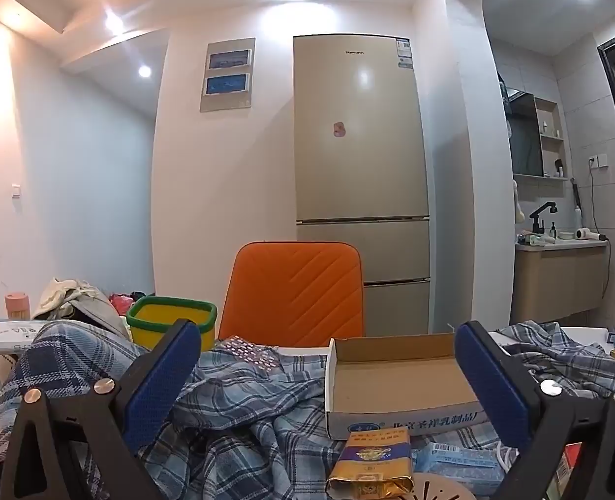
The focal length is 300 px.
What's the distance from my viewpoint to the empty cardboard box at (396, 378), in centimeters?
38.0 cm from the camera.
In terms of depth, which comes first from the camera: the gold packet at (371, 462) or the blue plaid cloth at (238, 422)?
the gold packet
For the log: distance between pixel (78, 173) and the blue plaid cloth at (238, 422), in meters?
Looks like 3.045 m.
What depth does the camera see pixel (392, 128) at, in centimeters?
Maybe 108.8 cm.
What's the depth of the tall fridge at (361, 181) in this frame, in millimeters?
Depth: 1107 mm.
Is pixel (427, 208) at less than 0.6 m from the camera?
no
